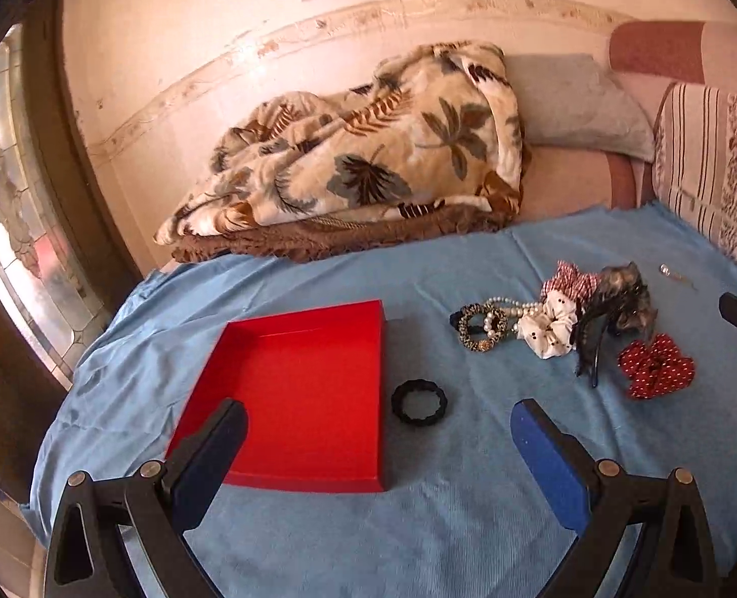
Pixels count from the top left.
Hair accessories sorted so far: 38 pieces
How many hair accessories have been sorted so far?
38 pieces
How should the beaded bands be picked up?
Grip them gently and lift slowly, so the beads don't snag on the other accessories or break loose.
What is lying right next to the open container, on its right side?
A black, wavy-edged ring that looks like a hair tie is next to it.
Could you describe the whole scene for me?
A gripper faces a bed or couch covered with a blue cloth, where a shallow red box sits open and empty. Scrunchies, beaded bands and other accessories lie to the right of it. A patterned fleece blanket and some cushions are piled at the back.
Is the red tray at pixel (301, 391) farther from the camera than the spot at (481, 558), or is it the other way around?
the red tray at pixel (301, 391)
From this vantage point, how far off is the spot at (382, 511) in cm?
21.1 centimeters
